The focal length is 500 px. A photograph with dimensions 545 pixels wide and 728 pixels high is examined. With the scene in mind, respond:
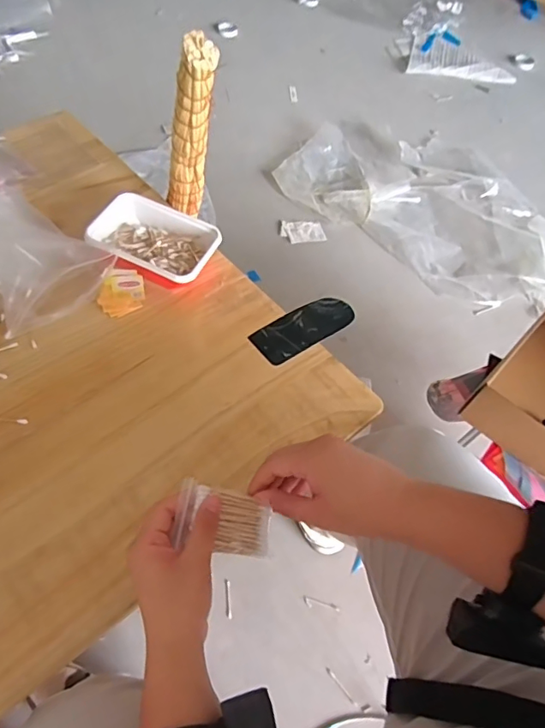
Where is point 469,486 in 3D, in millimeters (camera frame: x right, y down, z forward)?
(218, 140, 570)

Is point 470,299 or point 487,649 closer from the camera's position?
point 487,649

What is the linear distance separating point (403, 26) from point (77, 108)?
3.973 ft

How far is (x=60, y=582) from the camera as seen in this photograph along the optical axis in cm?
45.8

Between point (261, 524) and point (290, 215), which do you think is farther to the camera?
point (290, 215)

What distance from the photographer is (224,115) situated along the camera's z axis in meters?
1.877

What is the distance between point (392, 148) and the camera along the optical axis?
1.707 meters

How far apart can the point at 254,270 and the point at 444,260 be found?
0.550 m

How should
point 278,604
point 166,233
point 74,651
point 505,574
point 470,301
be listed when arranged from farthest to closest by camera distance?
1. point 470,301
2. point 278,604
3. point 166,233
4. point 74,651
5. point 505,574

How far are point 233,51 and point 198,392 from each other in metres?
1.848

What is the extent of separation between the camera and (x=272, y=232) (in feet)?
4.973

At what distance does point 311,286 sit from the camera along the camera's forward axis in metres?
1.448

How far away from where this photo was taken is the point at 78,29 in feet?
6.126

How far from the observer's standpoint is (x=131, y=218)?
74.7 cm

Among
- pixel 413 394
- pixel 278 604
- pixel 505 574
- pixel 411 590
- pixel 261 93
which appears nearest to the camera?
pixel 505 574

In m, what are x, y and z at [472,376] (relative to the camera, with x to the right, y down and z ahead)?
(0.295, 0.025, 0.783)

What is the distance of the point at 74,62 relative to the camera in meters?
1.802

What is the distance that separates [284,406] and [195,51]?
0.386 m

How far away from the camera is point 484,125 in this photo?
1.852 meters

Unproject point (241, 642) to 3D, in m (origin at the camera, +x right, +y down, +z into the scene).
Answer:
(-0.060, 0.539, 0.904)

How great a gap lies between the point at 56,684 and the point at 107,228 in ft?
2.478

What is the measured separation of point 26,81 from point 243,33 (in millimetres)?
825

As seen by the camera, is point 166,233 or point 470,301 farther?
point 470,301
